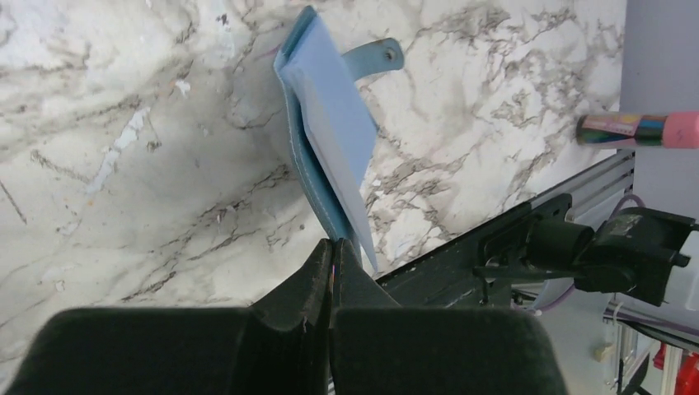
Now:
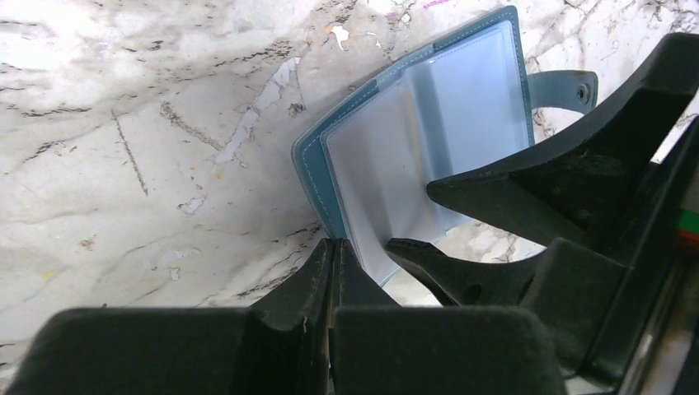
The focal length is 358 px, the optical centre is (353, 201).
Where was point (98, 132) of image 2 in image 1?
out of view
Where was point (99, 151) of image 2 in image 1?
out of view
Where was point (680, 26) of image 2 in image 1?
[497, 51]
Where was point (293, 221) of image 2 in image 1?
[165, 234]
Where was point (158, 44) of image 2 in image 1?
[23, 108]
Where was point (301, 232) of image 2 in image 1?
[174, 242]
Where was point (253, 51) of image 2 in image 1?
[108, 106]
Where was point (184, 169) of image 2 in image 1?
[58, 200]
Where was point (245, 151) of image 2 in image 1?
[112, 182]
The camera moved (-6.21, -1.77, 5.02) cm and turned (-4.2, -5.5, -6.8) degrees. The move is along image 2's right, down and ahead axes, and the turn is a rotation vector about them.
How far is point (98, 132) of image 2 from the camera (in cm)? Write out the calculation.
Same point in image 1: out of view, so can't triangulate
Estimated depth ≈ 12.2 cm
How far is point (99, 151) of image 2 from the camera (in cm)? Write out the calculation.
Same point in image 1: out of view, so can't triangulate
Estimated depth ≈ 12.4 cm
